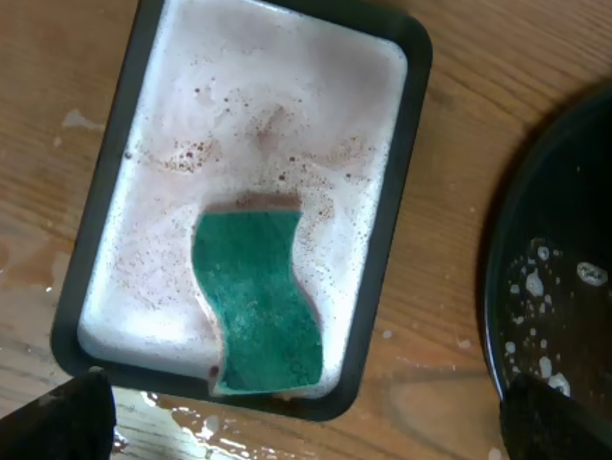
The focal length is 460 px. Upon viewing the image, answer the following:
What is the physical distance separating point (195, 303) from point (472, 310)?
8.02 inches

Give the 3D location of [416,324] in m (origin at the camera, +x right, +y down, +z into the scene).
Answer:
(0.081, 0.070, 0.334)

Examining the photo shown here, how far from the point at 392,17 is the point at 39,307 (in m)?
0.294

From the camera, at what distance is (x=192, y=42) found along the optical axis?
29.9 cm

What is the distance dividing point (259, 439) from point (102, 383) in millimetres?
247

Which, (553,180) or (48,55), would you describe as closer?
(48,55)

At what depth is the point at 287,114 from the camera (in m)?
0.312

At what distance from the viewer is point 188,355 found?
0.295 metres

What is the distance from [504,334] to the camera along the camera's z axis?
33.9cm

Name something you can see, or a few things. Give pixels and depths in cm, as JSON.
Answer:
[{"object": "green sponge", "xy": [259, 300], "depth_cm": 28.5}, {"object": "small silver tray", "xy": [391, 204], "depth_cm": 31.5}]

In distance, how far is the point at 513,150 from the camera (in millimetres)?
351

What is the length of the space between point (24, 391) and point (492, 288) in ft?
1.075

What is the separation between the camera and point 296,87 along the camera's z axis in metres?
0.313

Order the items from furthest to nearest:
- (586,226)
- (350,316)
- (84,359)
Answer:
(586,226)
(350,316)
(84,359)

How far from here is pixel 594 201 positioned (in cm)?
35.7

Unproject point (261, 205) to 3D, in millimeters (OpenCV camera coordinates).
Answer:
(-30, -16, 308)

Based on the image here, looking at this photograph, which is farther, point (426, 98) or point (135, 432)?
point (426, 98)

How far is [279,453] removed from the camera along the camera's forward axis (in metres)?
0.314
